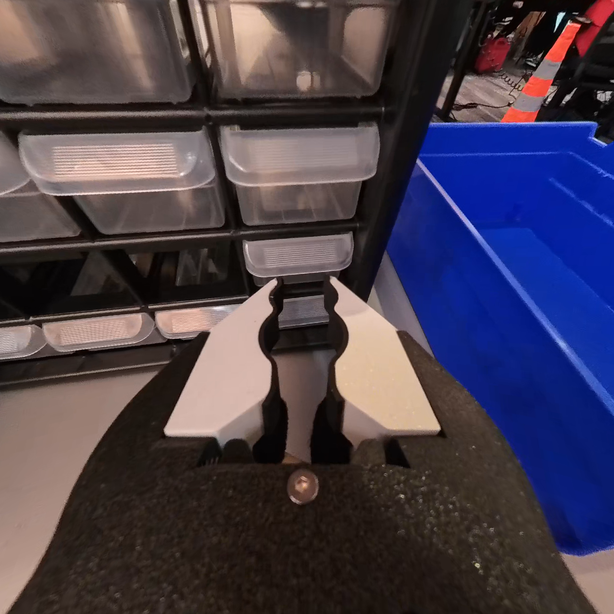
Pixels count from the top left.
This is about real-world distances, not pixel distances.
dist the point at (148, 335) to the point at (566, 459):
8.9in
range the point at (272, 108) to the point at (539, 18):
218.4in
range offset the point at (539, 18) behind the point at (148, 335):
119.7in
sensor-to-point at (500, 168) distance:
10.7in
the point at (566, 459) depth from viewpoint:
4.2in
3D distance between the point at (92, 215) and the point at (242, 122):
2.8in
the point at (92, 215) camera range:
4.1in
